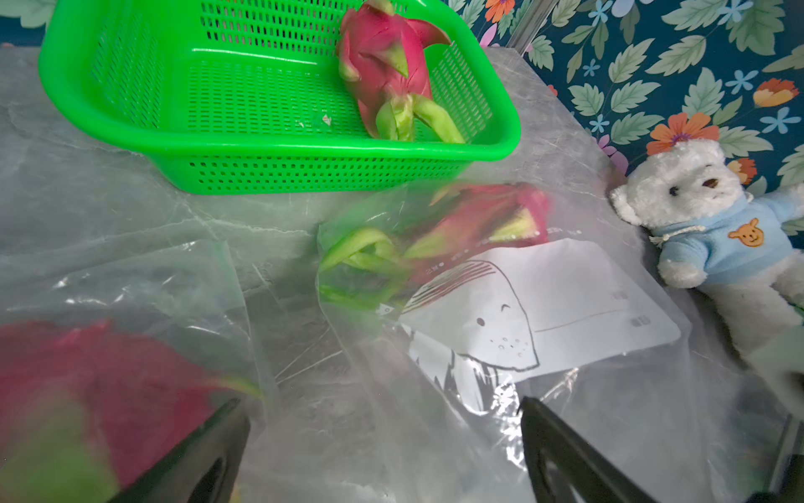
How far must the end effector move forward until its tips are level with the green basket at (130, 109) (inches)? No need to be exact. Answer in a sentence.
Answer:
To be level with the green basket at (130, 109), the gripper must still advance 7 inches.
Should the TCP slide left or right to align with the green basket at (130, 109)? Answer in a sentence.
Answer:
Relative to the gripper, the green basket at (130, 109) is on the left.
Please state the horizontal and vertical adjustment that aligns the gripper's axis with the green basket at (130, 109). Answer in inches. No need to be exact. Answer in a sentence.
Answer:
To line the gripper up with the green basket at (130, 109) in its own frame, it should move 8 inches to the left and 3 inches up.
